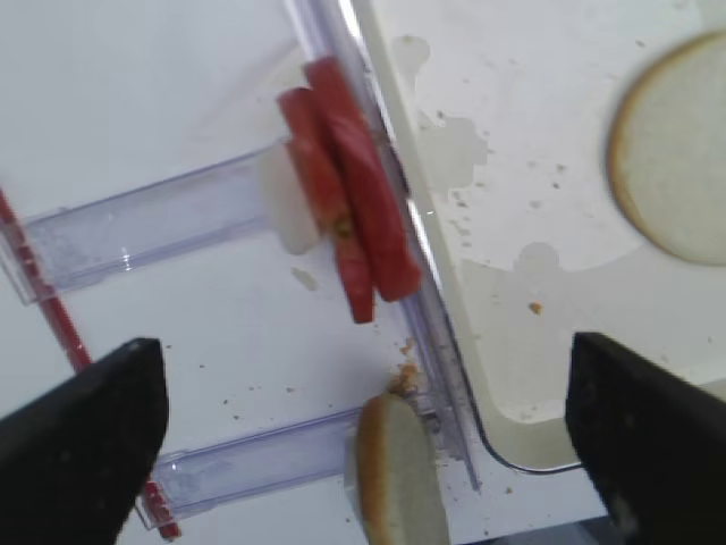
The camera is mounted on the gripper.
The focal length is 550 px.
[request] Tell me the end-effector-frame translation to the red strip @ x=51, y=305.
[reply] 152 millimeters to the left, 56 millimeters down and 143 millimeters forward
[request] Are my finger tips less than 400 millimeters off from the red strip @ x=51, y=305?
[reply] yes
